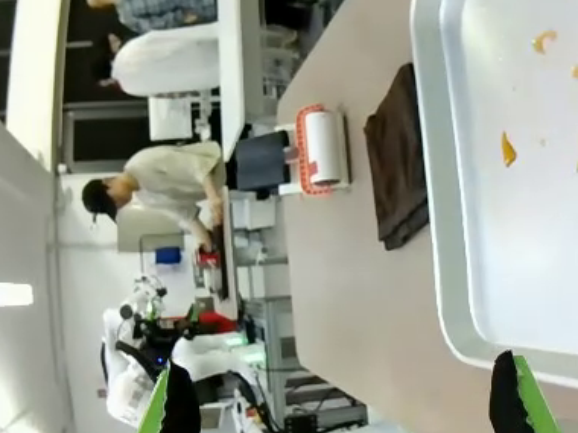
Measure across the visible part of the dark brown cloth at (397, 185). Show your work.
Actual size ≈ 17.6 cm
Edge pixels: (388, 92), (404, 242)
Size in the image = √((404 - 388)² + (242 - 92)²) = 151 px
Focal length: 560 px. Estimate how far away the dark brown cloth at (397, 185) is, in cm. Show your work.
Depth = focal length · actual size / size in the image = 560 · 17.6 / 151 = 65.3 cm
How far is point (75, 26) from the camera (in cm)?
670.4
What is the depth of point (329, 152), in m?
0.79
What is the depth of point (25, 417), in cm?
407.7
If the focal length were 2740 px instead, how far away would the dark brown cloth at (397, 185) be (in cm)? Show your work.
Depth = focal length · actual size / size in the image = 2740 · 17.6 / 151 = 319.4 cm
